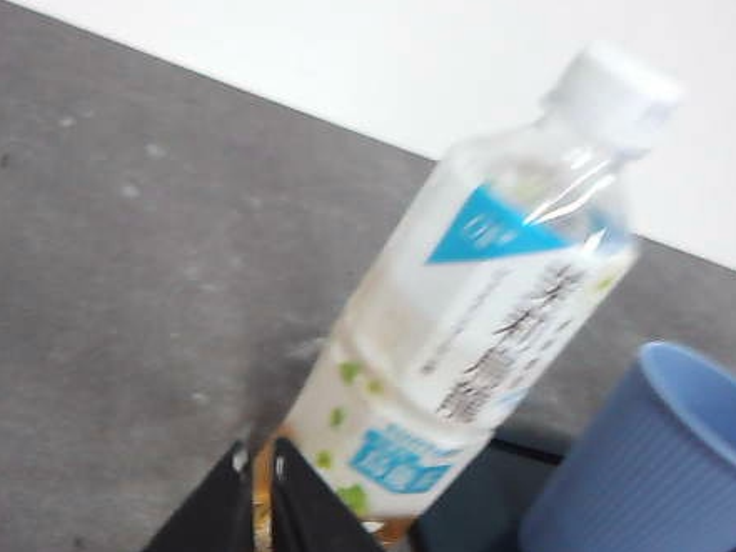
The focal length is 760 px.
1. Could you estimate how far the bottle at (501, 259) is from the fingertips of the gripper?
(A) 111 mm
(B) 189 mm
(A)
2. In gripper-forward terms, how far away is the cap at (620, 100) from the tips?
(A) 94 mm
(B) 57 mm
(A)
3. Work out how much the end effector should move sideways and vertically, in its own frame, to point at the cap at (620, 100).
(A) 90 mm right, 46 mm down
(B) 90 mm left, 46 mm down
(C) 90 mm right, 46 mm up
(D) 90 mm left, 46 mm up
(C)
